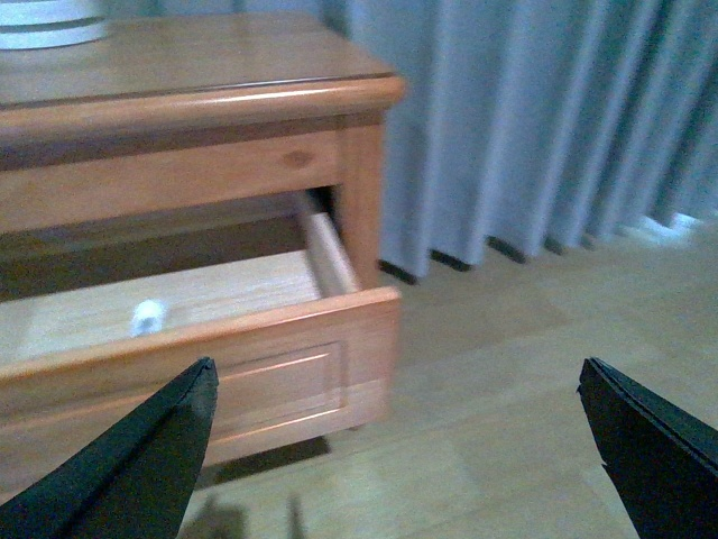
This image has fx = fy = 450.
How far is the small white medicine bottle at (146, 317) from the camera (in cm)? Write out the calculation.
Real size ≈ 2.9 cm
Edge pixels: (132, 317), (164, 317)
Apparent size = 164 - 132 = 32 px
Distance = focal length * real size / apparent size = 450 * 2.9 / 32 = 40.8 cm
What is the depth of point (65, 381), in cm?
24.4
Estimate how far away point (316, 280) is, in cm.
46.5
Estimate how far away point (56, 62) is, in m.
0.40
